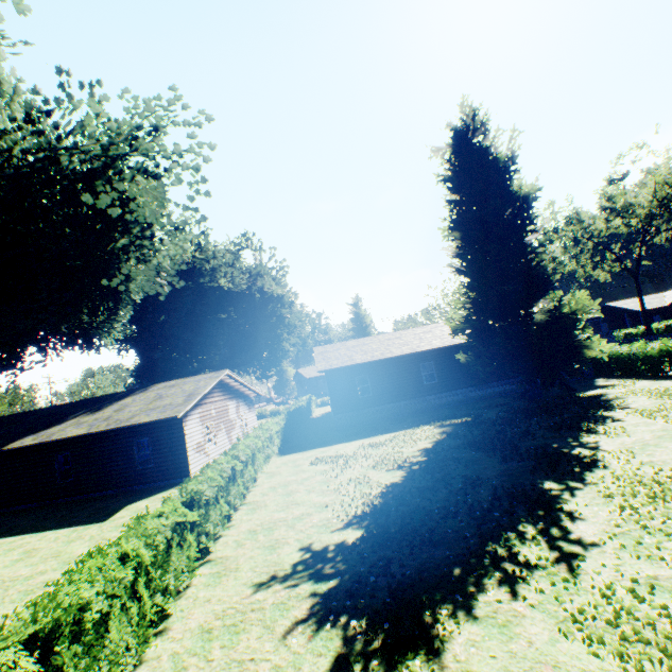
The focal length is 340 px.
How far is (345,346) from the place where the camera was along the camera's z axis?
95.2ft

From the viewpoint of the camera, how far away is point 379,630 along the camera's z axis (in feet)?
17.6

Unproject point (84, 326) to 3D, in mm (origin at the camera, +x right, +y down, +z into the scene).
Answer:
(-12980, -487, 17491)

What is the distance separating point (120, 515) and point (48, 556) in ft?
10.3

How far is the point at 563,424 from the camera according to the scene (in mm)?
14896

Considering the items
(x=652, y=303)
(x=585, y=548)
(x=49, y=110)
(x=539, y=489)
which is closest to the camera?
(x=585, y=548)

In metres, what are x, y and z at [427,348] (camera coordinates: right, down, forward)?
(6.59, 0.93, 24.59)

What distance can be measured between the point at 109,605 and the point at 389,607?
14.6ft

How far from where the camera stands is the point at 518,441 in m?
13.7

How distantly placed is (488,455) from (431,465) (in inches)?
83.6

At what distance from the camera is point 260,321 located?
124 ft

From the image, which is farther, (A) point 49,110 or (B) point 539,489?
(A) point 49,110

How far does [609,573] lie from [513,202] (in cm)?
2247

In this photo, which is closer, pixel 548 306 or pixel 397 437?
pixel 397 437

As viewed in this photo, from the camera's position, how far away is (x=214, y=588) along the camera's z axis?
7449 mm

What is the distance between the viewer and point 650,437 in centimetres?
1125

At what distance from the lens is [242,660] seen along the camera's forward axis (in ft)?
17.4

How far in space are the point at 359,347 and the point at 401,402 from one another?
5703 millimetres

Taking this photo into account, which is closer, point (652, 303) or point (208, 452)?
point (208, 452)

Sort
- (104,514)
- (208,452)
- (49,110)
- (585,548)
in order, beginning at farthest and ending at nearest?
(208,452) > (104,514) > (49,110) > (585,548)

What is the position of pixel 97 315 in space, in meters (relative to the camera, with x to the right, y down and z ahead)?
(-12.11, -1.02, 17.20)

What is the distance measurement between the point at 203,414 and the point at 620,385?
25.4 meters

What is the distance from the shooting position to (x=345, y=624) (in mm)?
5624
